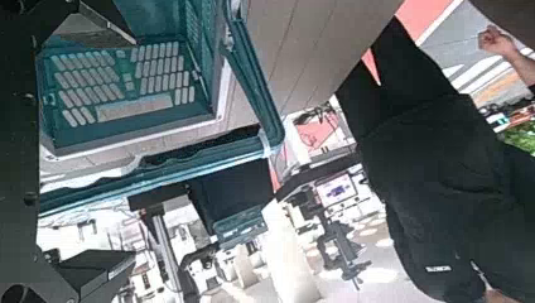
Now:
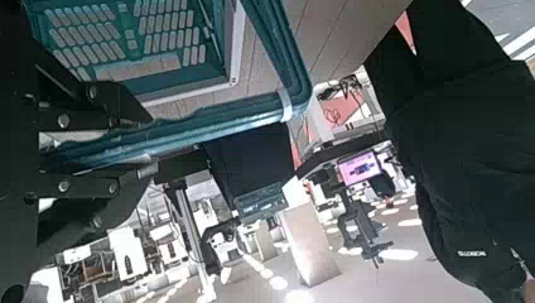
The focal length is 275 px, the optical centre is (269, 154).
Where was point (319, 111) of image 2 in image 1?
[296, 136]
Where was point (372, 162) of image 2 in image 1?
[348, 183]
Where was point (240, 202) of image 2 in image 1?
[219, 227]
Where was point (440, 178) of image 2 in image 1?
[407, 198]
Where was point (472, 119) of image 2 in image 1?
[430, 144]
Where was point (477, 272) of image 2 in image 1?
[444, 286]
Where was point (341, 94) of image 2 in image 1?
[316, 119]
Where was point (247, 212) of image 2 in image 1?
[227, 237]
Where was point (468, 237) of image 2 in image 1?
[435, 253]
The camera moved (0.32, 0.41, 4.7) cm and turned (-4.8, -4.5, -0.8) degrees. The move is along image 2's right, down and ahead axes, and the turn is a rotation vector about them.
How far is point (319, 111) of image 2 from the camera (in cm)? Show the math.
Same point in image 1: (296, 136)
Lens distortion: small
With the camera's turn undone = (296, 136) rotated by (4.8, 4.5, 0.8) degrees = (319, 113)
Parallax in y = 113 − 111 = 2 px, too small to triangulate
Estimated depth ≈ 201.6 cm
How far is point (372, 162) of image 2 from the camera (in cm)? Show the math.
Same point in image 1: (348, 183)
Lens distortion: small
With the camera's turn undone = (348, 183) rotated by (4.8, 4.5, 0.8) degrees = (371, 162)
Parallax in x = 371 − 372 = -1 px, too small to triangulate
Estimated depth ≈ 209.9 cm
